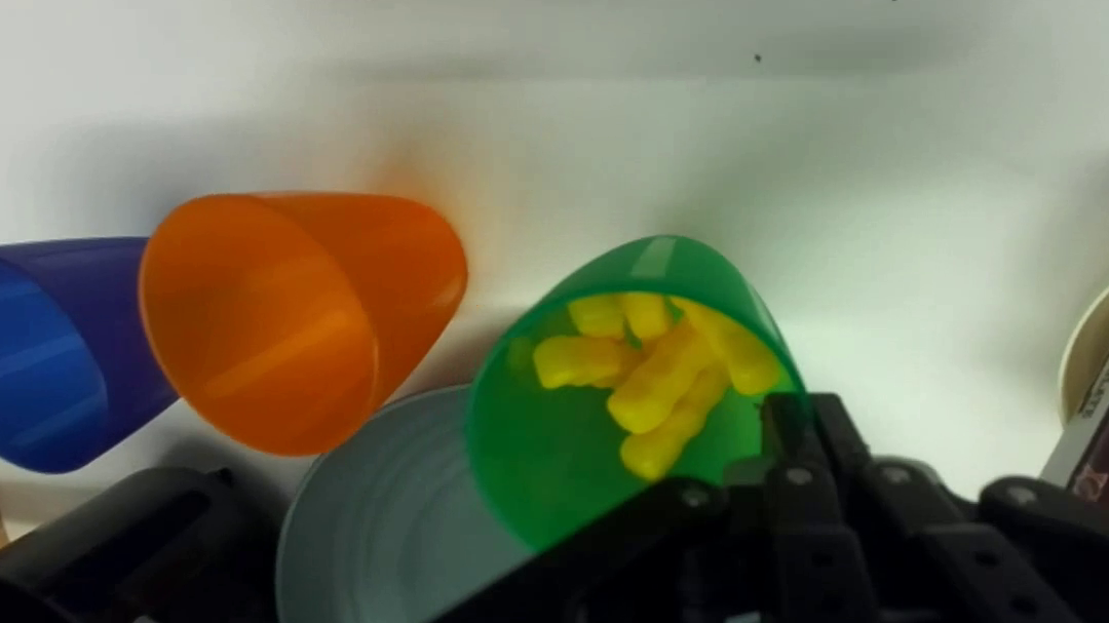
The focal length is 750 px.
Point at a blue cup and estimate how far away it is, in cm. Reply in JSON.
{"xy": [56, 296], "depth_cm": 23.4}
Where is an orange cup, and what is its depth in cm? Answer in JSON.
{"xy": [303, 285], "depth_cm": 27.2}
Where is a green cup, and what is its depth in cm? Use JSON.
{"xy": [545, 434], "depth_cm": 19.6}
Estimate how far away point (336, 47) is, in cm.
26.4
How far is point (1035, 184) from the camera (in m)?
0.229
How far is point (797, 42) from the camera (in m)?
0.229
